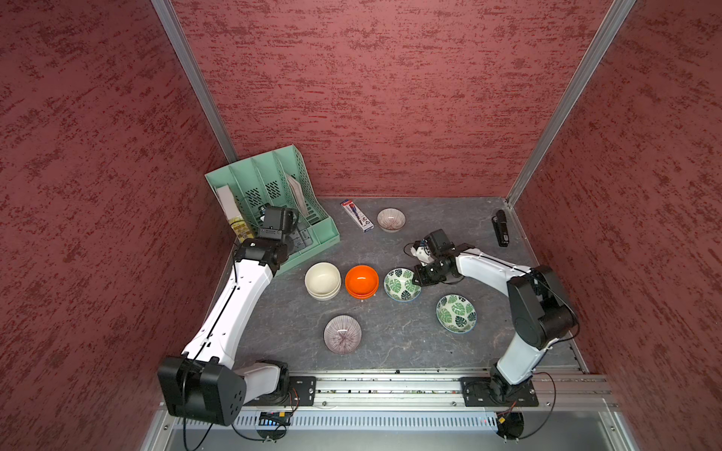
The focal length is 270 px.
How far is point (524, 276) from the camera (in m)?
0.523
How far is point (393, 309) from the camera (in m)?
0.910
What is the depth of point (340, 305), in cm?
91.6
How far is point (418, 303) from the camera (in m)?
0.924
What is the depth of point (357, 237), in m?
1.108
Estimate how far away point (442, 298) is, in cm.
87.9
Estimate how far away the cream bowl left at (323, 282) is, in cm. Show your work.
Opposite edges: (323, 261), (323, 302)
True span ~ 13.1 cm
Span in the image = 302 - 261 = 41 px
Distance = focal length * true span / span in the image = 270 * 13.1 / 41 = 86.3 cm
